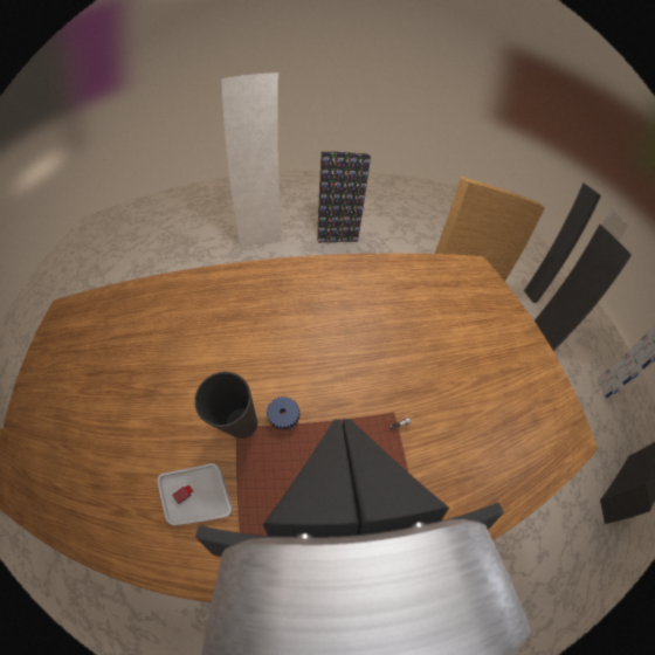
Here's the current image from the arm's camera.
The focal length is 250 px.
the tray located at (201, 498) forward offset from the fingertips along the tool axis: 92 mm.
jaw alignment to the plug: Left by 237 mm, then down by 251 mm.
wrist cam up-down from the gripper's centerline to the tray: Down by 261 mm.
